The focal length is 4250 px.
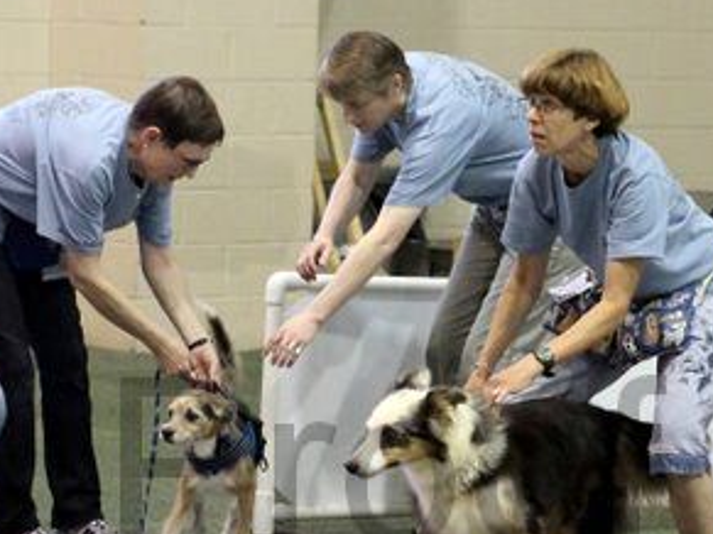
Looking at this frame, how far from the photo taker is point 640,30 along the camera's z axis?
1846 cm

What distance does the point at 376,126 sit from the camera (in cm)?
971

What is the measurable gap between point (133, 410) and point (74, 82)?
11.4 ft

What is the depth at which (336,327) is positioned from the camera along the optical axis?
10.8m

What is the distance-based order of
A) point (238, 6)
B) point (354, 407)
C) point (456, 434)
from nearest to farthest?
point (456, 434)
point (354, 407)
point (238, 6)

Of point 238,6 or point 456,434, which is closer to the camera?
point 456,434

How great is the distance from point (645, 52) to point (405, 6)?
4.96ft

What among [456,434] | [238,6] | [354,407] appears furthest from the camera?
[238,6]

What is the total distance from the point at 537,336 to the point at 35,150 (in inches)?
56.3

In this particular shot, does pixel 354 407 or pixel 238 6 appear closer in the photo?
pixel 354 407

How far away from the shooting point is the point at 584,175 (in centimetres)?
893

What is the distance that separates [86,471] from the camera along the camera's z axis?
33.9ft

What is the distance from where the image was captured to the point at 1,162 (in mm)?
9841

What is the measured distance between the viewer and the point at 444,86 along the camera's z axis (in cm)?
982

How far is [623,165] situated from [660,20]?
9736 mm

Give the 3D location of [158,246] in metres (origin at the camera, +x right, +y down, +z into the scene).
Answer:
(-0.47, -0.05, 10.12)

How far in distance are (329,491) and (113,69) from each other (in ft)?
16.1

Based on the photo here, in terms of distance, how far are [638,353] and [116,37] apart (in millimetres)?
6630

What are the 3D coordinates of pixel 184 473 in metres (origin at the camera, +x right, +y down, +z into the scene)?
(-0.40, 0.48, 9.81)

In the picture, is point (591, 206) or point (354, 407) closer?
point (591, 206)

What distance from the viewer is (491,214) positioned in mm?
10302

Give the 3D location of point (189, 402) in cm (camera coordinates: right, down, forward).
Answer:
(-38, 31, 963)

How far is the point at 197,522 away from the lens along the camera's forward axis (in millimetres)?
10092
